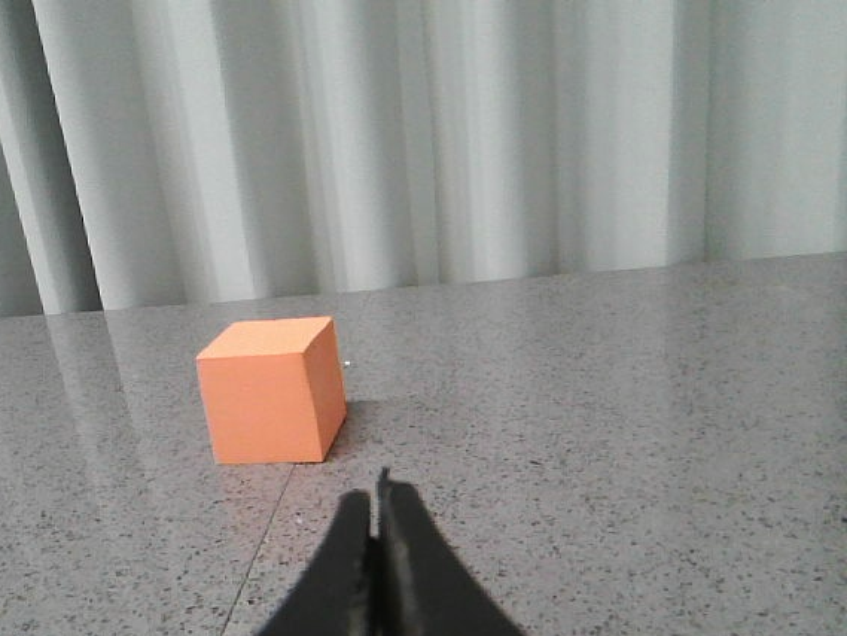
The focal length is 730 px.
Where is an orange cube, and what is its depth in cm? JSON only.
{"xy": [270, 390], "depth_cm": 37.6}
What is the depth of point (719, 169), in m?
0.677
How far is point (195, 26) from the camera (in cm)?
64.6
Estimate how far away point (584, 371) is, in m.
0.459
